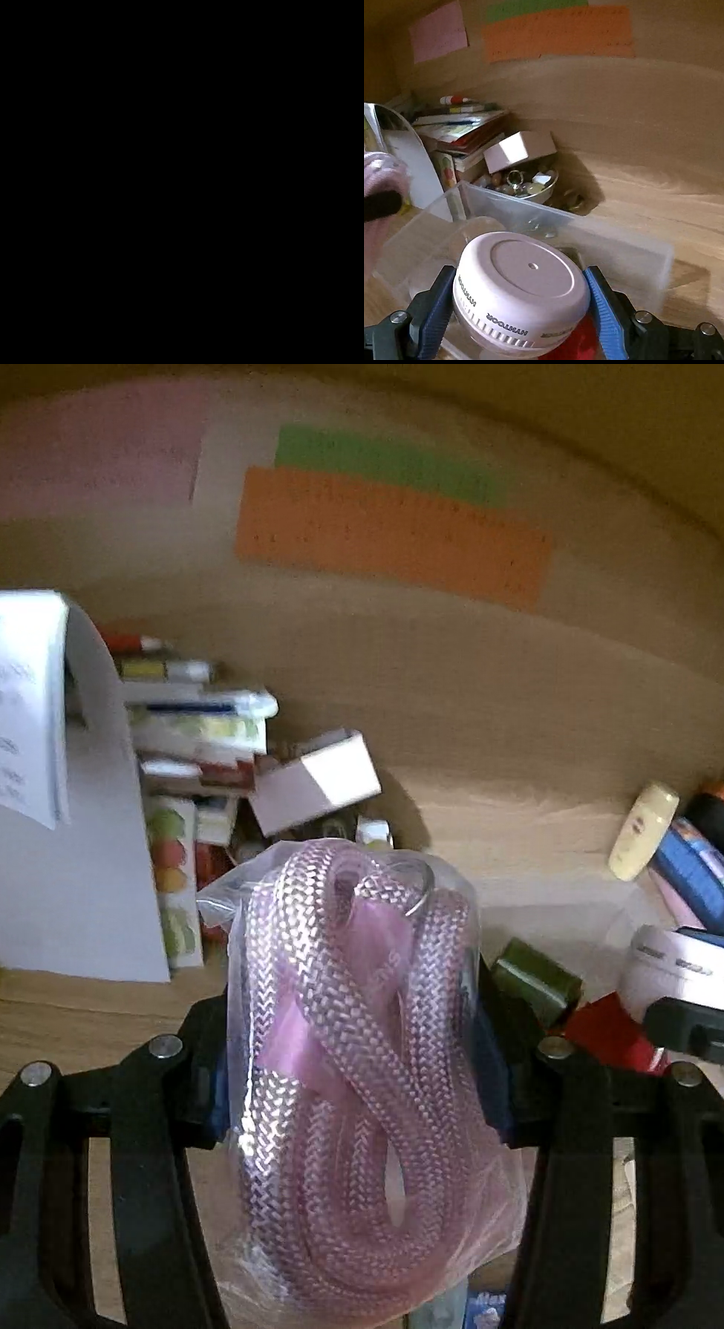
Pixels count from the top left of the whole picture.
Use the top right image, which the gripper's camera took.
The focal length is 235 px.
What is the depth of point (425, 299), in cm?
8.5
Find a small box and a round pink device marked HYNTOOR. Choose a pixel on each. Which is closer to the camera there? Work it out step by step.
Small box: at (519, 150), depth ≈ 27.9 cm
Round pink device marked HYNTOOR: at (519, 286), depth ≈ 8.7 cm
Compare the depths: 8.7 < 27.9
Closer to the camera: round pink device marked HYNTOOR
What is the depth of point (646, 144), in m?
0.252
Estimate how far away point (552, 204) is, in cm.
32.1
